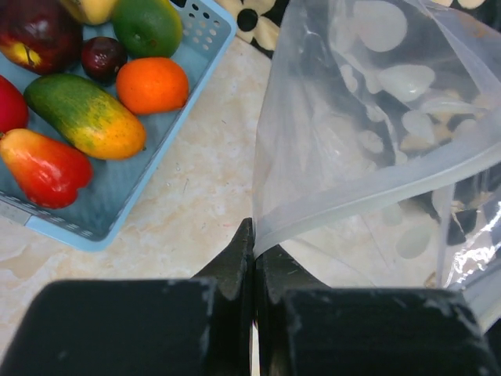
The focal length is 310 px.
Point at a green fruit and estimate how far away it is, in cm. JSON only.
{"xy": [146, 25], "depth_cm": 33.2}
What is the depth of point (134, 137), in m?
0.317
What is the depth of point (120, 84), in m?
0.319
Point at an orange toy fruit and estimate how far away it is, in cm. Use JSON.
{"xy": [152, 84], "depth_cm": 31.4}
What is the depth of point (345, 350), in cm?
3.0
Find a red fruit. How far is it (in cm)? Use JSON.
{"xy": [49, 170], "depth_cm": 27.7}
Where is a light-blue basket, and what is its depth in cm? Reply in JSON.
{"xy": [96, 218], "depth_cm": 33.9}
